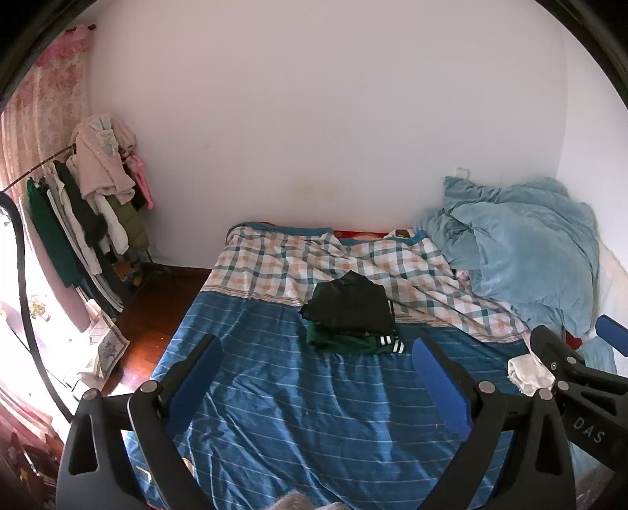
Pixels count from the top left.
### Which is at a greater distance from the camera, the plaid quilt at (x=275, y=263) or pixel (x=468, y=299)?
The plaid quilt at (x=275, y=263), it's more distant.

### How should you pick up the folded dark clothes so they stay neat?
Support the stack from underneath

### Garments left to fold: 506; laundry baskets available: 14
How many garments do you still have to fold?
I still have 506 garments to fold.

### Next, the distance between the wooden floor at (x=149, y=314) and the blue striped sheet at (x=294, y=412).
About 146.3 cm apart.

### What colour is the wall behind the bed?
White

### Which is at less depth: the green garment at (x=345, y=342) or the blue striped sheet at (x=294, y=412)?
The closer one is the blue striped sheet.

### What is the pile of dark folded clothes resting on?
The bed

